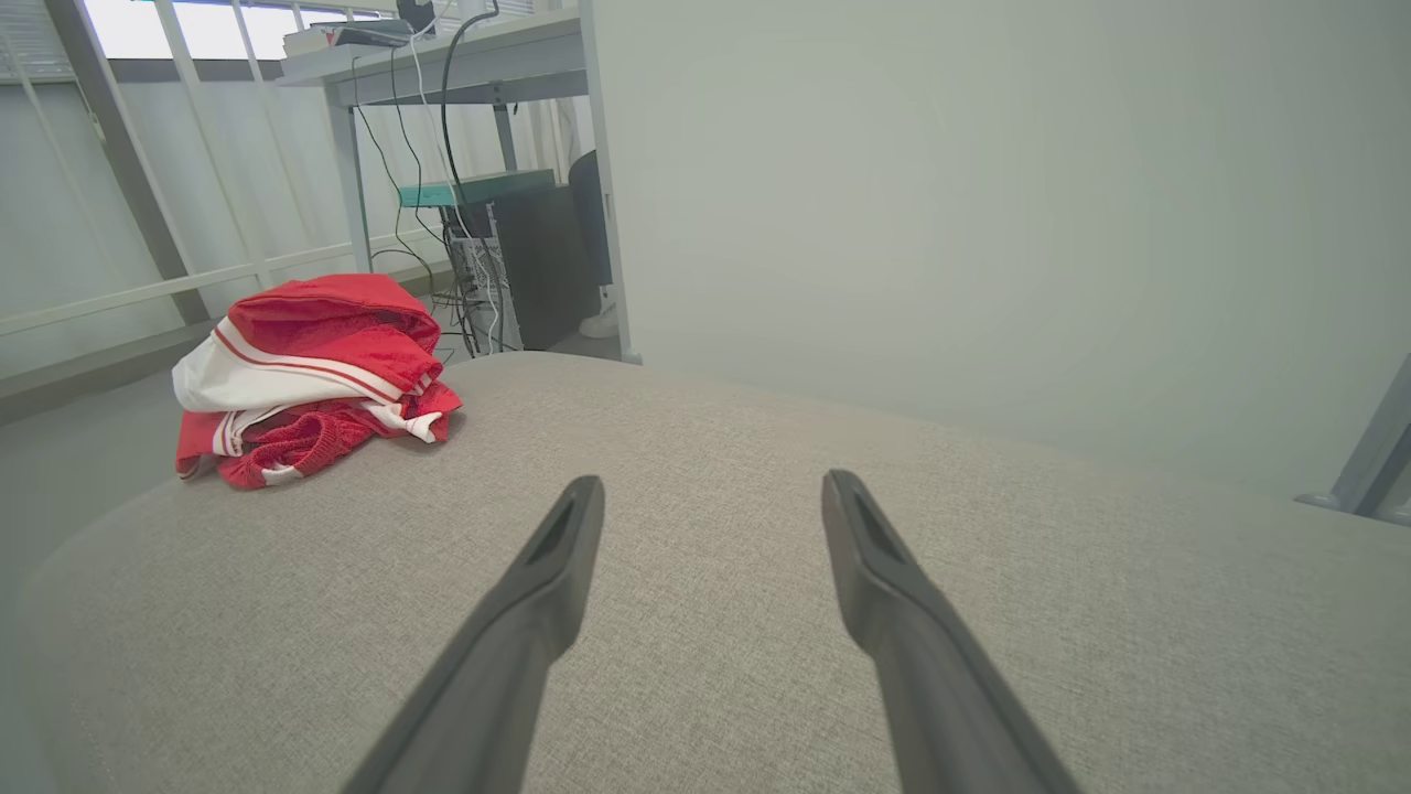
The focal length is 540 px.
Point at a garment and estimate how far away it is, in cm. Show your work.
Pixel: (311, 373)
Endpoints: (279, 287), (326, 465)
Size in the image = √((326 - 279)² + (465 - 287)²) = 184 px
Physical size ≈ 14.4 cm
Distance = focal length × physical size / size in the image = 540 × 14.4 / 184 = 42.3 cm
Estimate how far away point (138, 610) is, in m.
0.314
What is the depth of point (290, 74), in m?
1.218
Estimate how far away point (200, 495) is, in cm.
41.0
